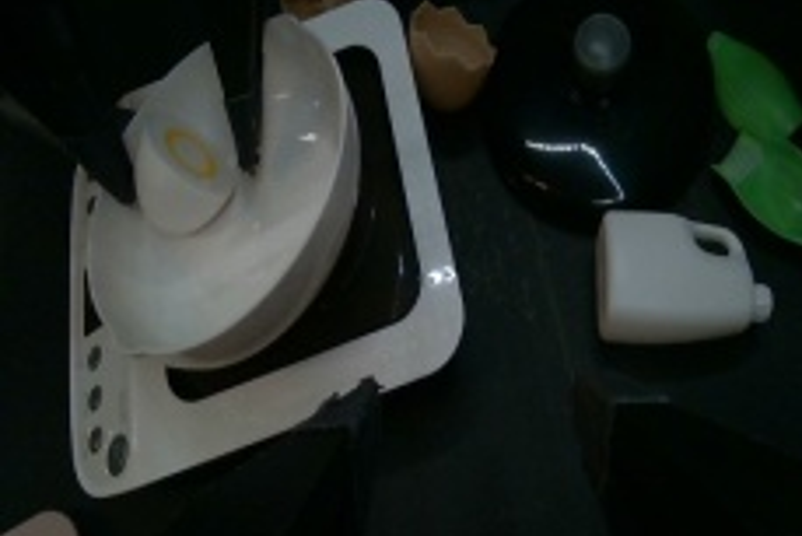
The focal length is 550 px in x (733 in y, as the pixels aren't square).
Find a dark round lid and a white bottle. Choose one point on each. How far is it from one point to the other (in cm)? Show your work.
Dark round lid: pixel (593, 113), depth ≈ 27.8 cm
White bottle: pixel (684, 271), depth ≈ 24.2 cm
Gap across the image ≈ 7.0 cm
Depth gap = 27.8 - 24.2 = 3.6 cm
Total distance = √(gap across the image² + depth gap²) = √(7.0² + 3.6²) = 7.9 cm
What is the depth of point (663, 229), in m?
0.25
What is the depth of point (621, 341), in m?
0.26
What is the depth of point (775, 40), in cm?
29.7
